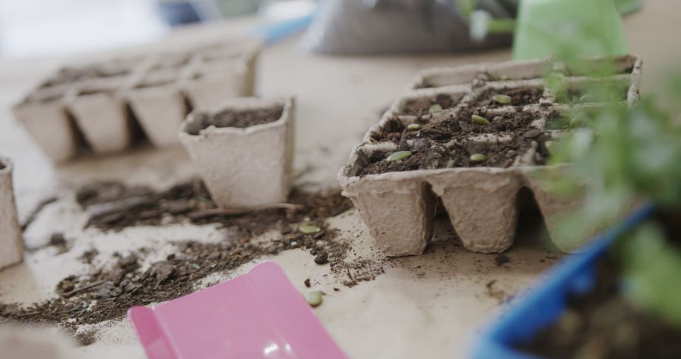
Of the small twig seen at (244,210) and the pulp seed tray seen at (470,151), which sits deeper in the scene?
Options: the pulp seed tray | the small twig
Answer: the small twig
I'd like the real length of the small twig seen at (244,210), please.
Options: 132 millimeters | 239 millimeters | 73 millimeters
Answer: 73 millimeters
